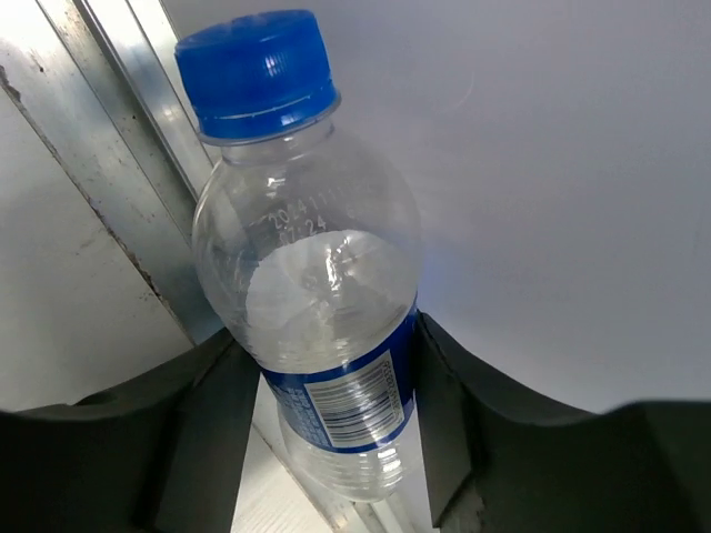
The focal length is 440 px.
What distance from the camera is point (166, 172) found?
120 mm

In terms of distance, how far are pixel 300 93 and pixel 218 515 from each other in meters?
0.096

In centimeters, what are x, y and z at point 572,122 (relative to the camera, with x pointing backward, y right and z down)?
(-9.2, 4.6, -3.2)

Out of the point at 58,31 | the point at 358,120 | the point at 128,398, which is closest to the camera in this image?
the point at 128,398

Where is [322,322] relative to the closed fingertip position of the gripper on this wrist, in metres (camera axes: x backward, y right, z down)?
(0.047, -0.001, -0.005)

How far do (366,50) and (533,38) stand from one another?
4.2cm

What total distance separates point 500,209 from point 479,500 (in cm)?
7.4

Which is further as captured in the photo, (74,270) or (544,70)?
(74,270)

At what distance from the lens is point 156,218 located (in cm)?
11.9

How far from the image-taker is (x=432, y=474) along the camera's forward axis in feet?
0.346

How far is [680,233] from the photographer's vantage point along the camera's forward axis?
95 mm

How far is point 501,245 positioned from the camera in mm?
123

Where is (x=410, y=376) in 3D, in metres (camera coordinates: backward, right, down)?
(-0.133, 0.017, 0.032)

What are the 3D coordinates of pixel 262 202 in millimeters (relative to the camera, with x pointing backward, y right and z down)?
(-96, -21, -16)

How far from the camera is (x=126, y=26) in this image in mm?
104

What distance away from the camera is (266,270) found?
3.80 inches

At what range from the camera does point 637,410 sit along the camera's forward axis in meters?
0.034

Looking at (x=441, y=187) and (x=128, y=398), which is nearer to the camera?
(x=128, y=398)

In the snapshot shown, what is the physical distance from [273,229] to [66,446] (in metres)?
0.057

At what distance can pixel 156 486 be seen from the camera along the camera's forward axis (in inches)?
2.77

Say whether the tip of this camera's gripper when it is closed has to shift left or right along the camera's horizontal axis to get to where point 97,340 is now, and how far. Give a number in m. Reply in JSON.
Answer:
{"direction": "left", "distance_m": 0.064}

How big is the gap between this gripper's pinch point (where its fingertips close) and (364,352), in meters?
0.039

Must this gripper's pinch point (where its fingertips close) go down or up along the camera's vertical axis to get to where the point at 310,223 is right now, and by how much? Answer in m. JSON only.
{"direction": "up", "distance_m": 0.027}

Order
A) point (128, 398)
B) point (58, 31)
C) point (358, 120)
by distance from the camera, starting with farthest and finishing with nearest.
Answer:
1. point (358, 120)
2. point (58, 31)
3. point (128, 398)

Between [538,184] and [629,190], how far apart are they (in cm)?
1.9

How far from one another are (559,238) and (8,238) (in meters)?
0.132
